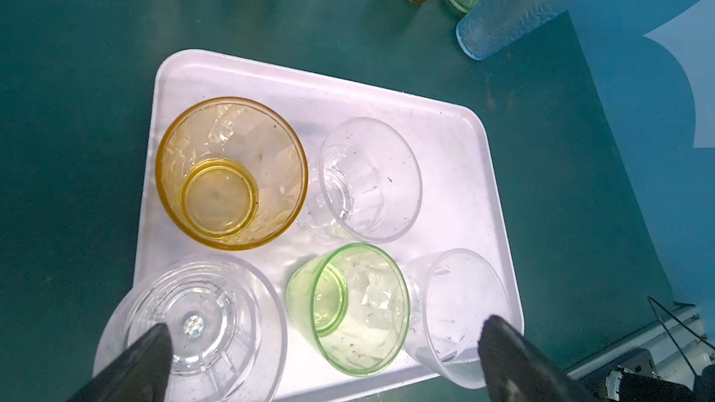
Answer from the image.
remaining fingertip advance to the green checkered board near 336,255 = No green checkered board visible.
